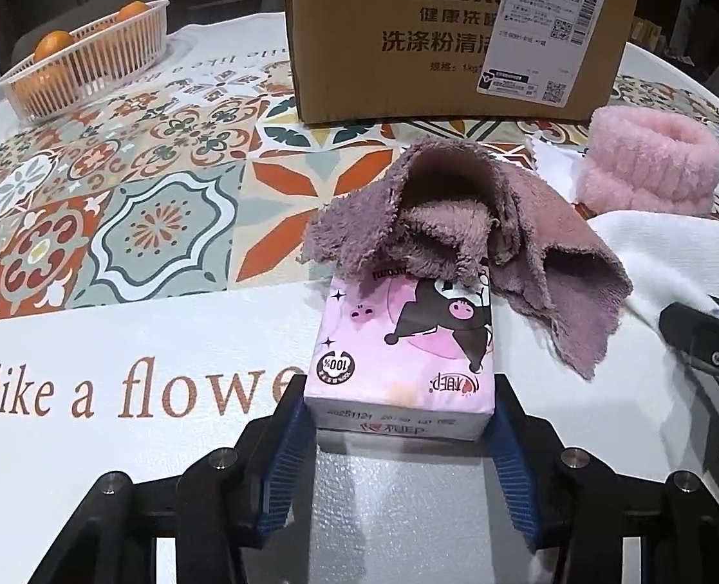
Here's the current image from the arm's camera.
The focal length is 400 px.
<question>how much further is the spot at pixel (292, 258) than the tissue pack at (403, 354) from the cam
Answer in inches. Roughly is fine.</question>
<answer>About 3 inches.</answer>
<question>Depth order question: does the spot at pixel (255, 234) come after the spot at pixel (456, 464) going away from the camera? Yes or no?</question>
<answer>Yes.</answer>
<question>Given the spot at pixel (429, 467) and the spot at pixel (134, 335), return the one farther from the camera.</question>
<answer>The spot at pixel (134, 335).</answer>
<question>Compute the depth of the spot at pixel (356, 556) in camera coordinates. Answer in inches. Roughly is fine.</question>
<answer>About 4 inches.</answer>
